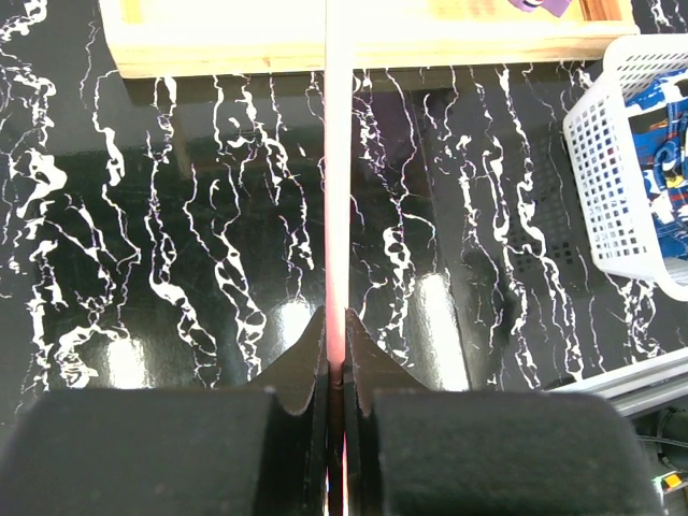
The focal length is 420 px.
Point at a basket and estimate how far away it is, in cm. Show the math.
Location: (610, 182)
Edges: (625, 37), (625, 276)
Apparent size = 276 - 37 = 239 px
Actual size ≈ 24.1 cm
Distance from the camera = focal length × actual size / apparent size = 420 × 24.1 / 239 = 42.4 cm
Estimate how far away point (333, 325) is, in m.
0.114
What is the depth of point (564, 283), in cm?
47.8
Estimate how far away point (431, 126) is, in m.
0.456
